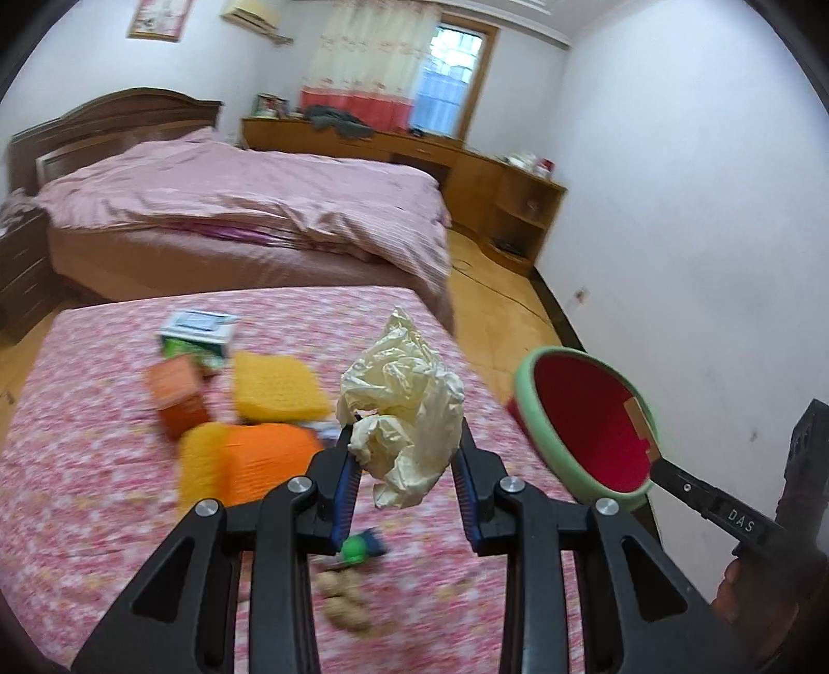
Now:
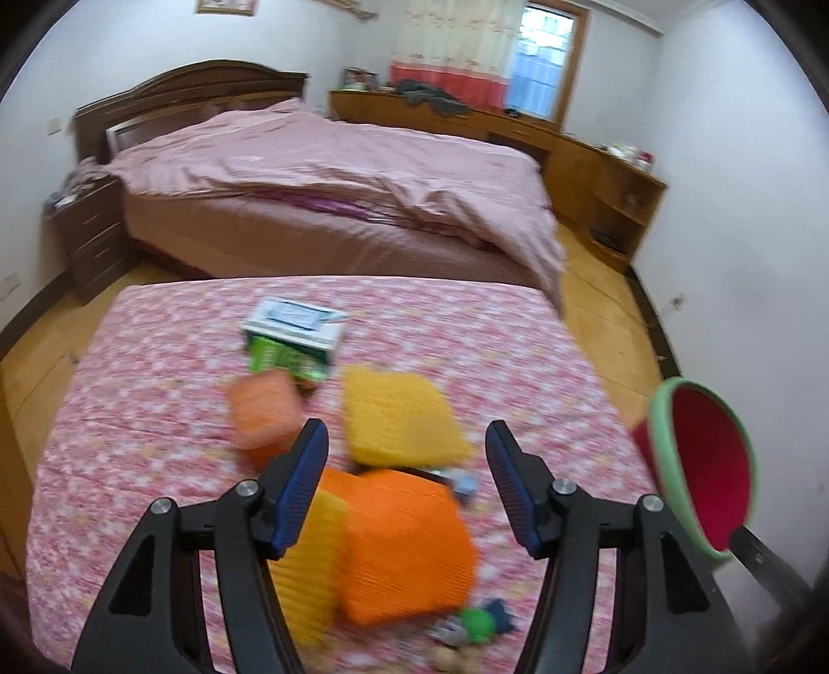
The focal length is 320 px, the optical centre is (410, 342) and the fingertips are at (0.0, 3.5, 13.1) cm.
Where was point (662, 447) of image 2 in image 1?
[527, 401]
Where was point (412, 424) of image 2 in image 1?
[284, 391]
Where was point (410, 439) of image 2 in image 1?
[281, 401]
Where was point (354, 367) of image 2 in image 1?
[241, 355]
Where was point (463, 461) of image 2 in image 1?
[326, 417]
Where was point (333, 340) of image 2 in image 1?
[227, 337]
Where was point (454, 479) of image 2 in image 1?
[318, 429]
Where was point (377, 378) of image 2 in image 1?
[258, 360]
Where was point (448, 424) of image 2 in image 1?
[314, 391]
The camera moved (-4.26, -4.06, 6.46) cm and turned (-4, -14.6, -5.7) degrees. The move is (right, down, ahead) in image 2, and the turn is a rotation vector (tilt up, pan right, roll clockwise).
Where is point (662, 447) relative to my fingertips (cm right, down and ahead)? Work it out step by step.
Same point in image 1: (527, 401)
Lens distortion: too large to triangulate
Estimated depth ≈ 21.6 cm
Right of the camera ≈ 23.4 cm
Down from the camera ≈ 9.7 cm
From the fingertips = (right, down, depth) - fingertips = (23.4, 9.7, 21.6) - (0.0, 3.5, 13.1) = (23.4, 6.2, 8.5) cm
Between the fingers? no
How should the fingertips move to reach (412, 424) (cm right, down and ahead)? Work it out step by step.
Same point in image 1: (284, 391)
Lens distortion: small
Corrected for the turn = (284, 391) rotated by (4, 14.6, 5.7) degrees = (369, 358)
Disparity in y = 358 - 424 = -66 px
Pixels from centre = 358 - 342 = 16 px
Depth = (focal length · move down - pixels from centre · move ahead) / disparity = (320 · (-4.06) - 16 · 6.46) / (-66) = (-1299.2 - 103.36) / (-66) = -1402.56 / (-66) = 21.3 cm
Right of the camera ≈ 0.1 cm
Down from the camera ≈ 5.6 cm
From the fingertips = (right, down, depth) - fingertips = (0.1, 5.6, 21.3) - (0.0, 3.5, 13.1) = (0.1, 2.1, 8.2) cm
Between the fingers? no
